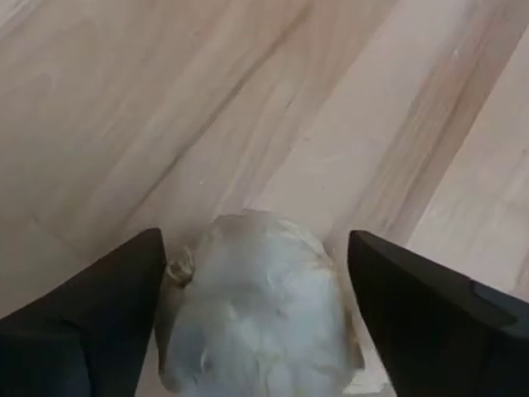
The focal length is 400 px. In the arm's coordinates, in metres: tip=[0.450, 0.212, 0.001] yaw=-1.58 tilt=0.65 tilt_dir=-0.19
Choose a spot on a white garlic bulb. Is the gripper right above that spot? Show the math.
White garlic bulb: at (253, 300)
Spot straight below the gripper: (256, 247)
Error right in the image ≈ -0.009 m
Error up in the image ≈ -0.013 m
Image right, in the arm's axes = (cos(yaw), sin(yaw)) = (cos(-1.58), sin(-1.58)) = (-0.009, -1.000)
Image up, in the arm's axes = (-sin(yaw), cos(yaw)) = (1.000, -0.009)
Move = error right × image right + error up × image up = -0.009 × (-0.009, -1.000) + (-0.013) × (1.000, -0.009) = (-0.013, 0.009) m
Target = tip + move = (0.450, 0.212) + (-0.013, 0.009) = (0.437, 0.221) m
Distance to move = √((-0.013)² + 0.009²) = 0.016 m
Lined up (within 0.02 m)? 0.016 < 0.02, so yes
